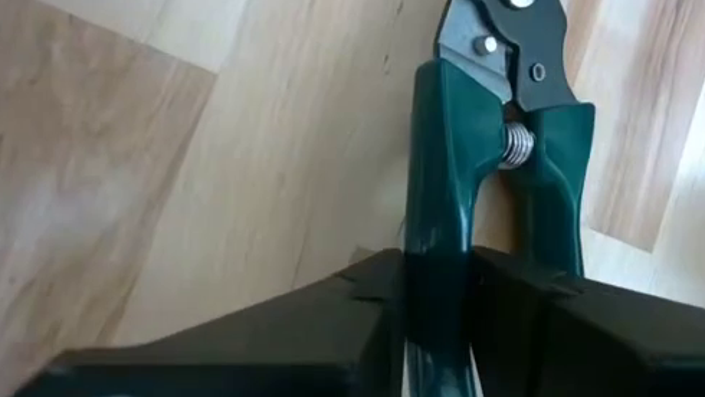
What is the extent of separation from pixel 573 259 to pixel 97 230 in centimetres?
11.0

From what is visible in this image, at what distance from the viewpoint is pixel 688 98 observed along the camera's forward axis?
13.6 centimetres

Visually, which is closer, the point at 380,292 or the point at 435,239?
the point at 380,292

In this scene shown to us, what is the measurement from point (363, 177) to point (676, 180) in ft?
0.33

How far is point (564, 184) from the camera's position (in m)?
0.11

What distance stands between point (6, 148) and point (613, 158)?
151 mm

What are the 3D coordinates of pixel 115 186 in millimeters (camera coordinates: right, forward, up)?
(-51, 105, 3)

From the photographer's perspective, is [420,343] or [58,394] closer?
[58,394]

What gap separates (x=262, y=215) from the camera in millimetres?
111

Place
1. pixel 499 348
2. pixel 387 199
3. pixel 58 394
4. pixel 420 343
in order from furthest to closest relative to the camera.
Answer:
pixel 387 199 > pixel 420 343 > pixel 499 348 > pixel 58 394

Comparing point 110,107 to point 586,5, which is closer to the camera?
point 110,107

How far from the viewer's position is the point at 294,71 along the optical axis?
0.11 m

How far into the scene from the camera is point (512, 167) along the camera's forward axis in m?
0.11

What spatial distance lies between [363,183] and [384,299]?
50 millimetres

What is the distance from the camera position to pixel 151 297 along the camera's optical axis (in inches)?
4.22

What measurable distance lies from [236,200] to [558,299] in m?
0.07

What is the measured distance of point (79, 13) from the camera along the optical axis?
4.01 inches

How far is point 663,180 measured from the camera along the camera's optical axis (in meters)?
0.14

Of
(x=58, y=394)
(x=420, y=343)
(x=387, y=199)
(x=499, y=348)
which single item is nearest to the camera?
(x=58, y=394)

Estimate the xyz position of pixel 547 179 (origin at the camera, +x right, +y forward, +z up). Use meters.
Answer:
(0.047, 0.110, 0.005)

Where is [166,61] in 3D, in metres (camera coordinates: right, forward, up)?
(-0.041, 0.106, 0.031)

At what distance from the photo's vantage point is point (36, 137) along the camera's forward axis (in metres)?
0.10
